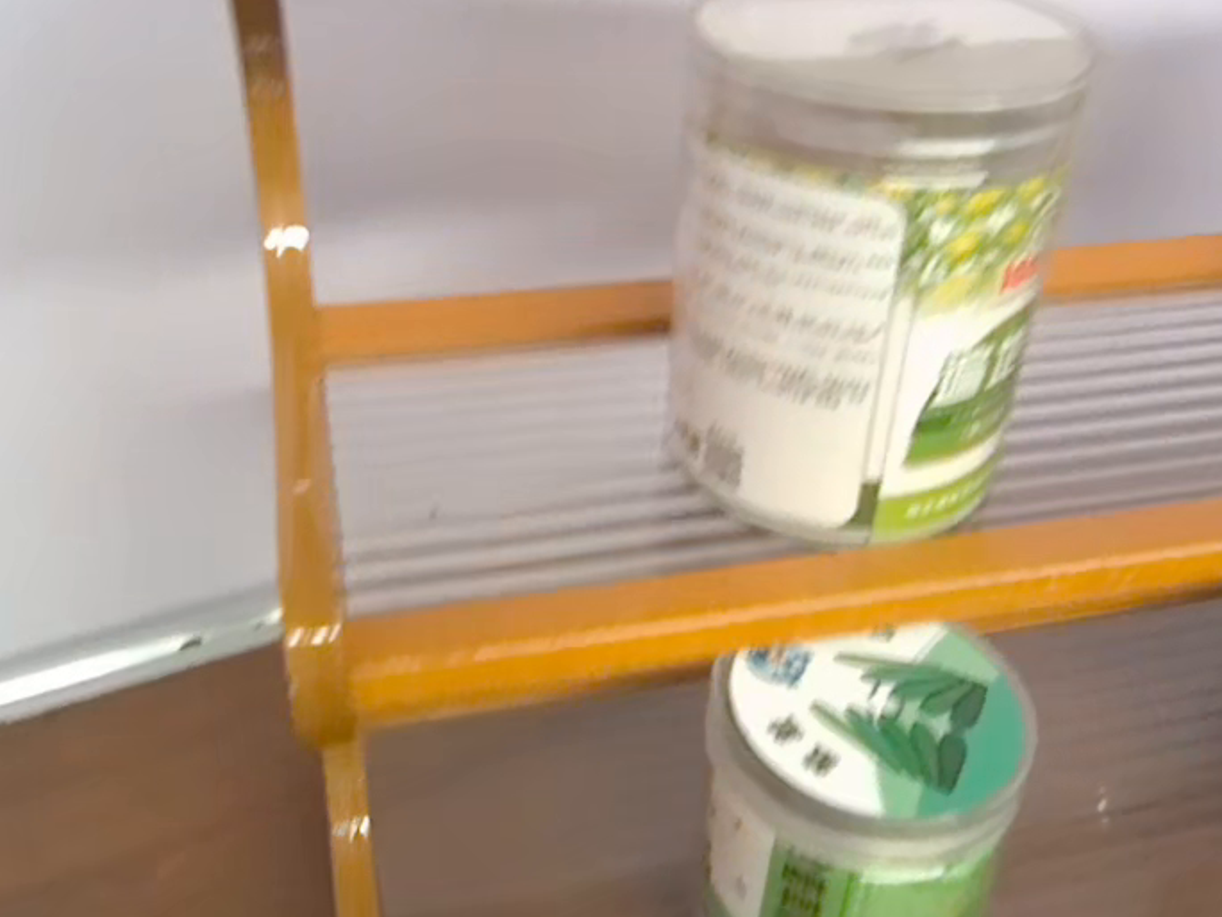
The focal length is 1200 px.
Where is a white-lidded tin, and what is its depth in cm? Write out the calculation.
Pixel: (883, 122)
Opposite edges: (683, 212), (1036, 295)
Apparent span = √((1036 − 683)² + (295 − 212)²) = 363 px
Physical span ≈ 7.6 cm
Depth = focal length × physical span / apparent span = 1200 × 7.6 / 363 = 25.1 cm
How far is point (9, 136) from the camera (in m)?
0.381
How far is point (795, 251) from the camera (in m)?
0.244
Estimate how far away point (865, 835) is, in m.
0.284
